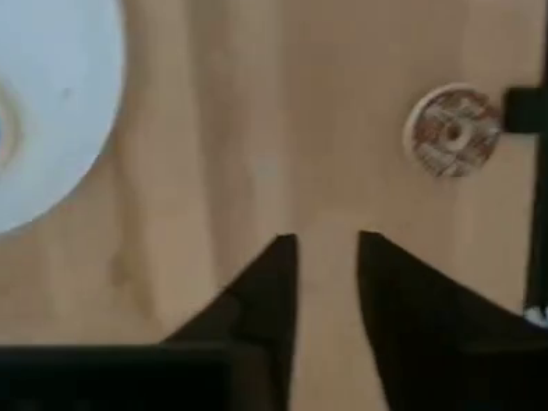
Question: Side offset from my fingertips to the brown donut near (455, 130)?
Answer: right: 8 cm

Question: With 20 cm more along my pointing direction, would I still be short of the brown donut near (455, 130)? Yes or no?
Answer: no

